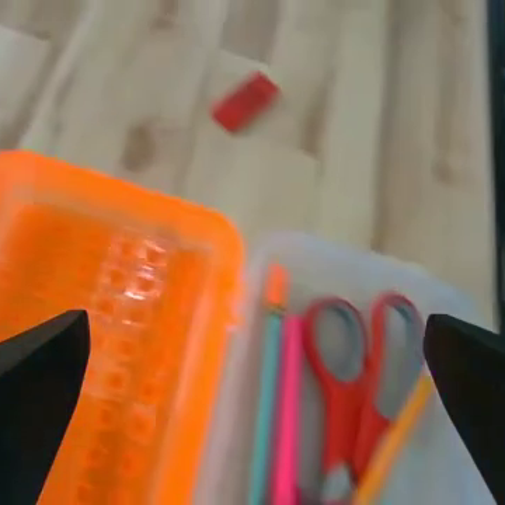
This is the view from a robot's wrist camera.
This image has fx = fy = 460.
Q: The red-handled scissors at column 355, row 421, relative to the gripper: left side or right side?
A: right
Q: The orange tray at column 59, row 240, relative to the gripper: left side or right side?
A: left
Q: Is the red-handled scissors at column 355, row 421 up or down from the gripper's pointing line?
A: down
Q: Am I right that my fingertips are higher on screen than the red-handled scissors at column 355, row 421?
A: yes
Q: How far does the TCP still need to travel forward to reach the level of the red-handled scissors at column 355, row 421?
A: 96 mm
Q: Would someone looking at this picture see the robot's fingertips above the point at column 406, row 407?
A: yes
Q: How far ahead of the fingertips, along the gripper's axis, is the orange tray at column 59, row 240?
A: 133 mm
